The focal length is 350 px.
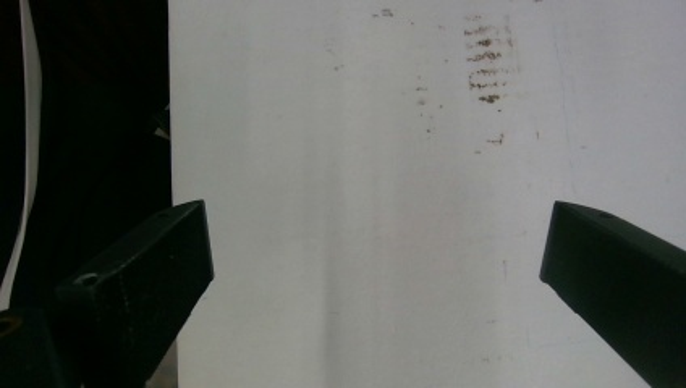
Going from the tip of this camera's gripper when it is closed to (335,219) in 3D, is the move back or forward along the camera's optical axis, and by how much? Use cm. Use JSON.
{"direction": "forward", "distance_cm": 14.2}

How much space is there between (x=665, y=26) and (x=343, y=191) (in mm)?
301

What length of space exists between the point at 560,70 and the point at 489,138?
0.084m

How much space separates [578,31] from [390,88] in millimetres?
164

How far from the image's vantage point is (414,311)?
25.3cm

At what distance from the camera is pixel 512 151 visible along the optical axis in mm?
269

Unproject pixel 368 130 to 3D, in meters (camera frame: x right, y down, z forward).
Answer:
(0.019, -0.047, 0.261)

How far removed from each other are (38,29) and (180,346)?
320 mm

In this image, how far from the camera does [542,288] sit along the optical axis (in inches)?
10.33

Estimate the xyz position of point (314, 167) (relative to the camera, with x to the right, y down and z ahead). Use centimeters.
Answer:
(-2.0, -1.9, 25.6)

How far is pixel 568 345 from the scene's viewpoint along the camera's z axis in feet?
0.854

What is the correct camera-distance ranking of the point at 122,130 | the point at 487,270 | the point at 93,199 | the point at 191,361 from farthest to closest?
the point at 122,130 > the point at 93,199 > the point at 487,270 > the point at 191,361

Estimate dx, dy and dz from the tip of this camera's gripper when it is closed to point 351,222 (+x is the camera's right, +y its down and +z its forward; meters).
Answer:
(-0.002, 0.014, 0.143)

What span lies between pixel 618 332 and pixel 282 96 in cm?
23.3

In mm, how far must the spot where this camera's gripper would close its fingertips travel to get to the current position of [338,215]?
143

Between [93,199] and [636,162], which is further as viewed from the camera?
[93,199]

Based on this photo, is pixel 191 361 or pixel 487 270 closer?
pixel 191 361

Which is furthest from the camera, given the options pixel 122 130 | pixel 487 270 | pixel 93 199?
pixel 122 130

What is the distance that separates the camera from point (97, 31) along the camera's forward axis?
0.356 metres

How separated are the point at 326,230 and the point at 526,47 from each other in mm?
214

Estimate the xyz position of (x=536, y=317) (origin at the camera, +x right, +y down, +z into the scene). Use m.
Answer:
(0.144, 0.093, 0.260)

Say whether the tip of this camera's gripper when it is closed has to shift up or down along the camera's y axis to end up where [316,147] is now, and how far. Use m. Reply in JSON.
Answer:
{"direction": "up", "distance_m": 0.040}

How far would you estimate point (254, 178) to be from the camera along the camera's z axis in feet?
0.826

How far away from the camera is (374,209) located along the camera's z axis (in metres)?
0.257

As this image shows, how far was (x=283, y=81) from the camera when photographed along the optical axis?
259 millimetres

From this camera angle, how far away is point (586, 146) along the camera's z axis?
275mm

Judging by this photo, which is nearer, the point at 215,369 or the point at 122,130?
the point at 215,369
